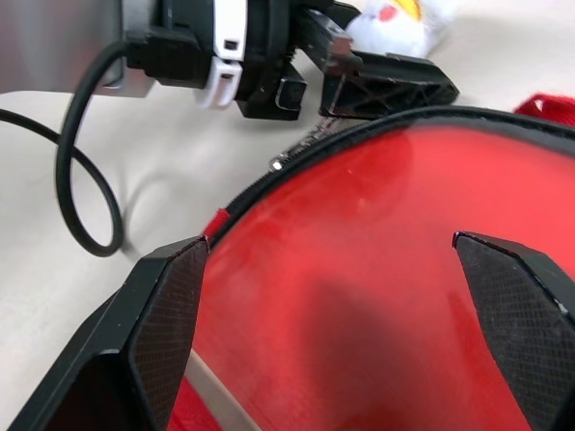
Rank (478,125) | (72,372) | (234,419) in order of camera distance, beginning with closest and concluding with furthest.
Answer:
(72,372) → (234,419) → (478,125)

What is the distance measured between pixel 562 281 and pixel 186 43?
141 millimetres

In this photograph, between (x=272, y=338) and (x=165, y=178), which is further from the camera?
(x=165, y=178)

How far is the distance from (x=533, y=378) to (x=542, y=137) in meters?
0.12

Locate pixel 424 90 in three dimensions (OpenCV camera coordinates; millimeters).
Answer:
(67, -62, 185)

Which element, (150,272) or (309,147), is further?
(309,147)

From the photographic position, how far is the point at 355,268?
0.14 meters

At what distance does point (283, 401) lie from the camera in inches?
4.93

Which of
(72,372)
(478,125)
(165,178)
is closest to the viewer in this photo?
(72,372)

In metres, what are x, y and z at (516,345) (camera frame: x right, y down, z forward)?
(0.046, 0.026, 0.075)

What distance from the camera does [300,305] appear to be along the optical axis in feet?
0.46

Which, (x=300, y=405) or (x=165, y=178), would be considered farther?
(x=165, y=178)

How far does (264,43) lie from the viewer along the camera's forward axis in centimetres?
16.3

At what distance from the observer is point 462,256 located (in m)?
0.10

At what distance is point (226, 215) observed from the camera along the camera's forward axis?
177 millimetres

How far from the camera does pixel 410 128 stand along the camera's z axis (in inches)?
6.92

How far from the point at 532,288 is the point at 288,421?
0.279ft

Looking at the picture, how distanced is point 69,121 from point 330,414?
0.14 m

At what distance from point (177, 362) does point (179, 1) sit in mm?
132

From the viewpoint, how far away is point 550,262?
7.5 cm

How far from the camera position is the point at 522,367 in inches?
2.90

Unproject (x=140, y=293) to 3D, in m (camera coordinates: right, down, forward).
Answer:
(-0.027, 0.014, 0.069)
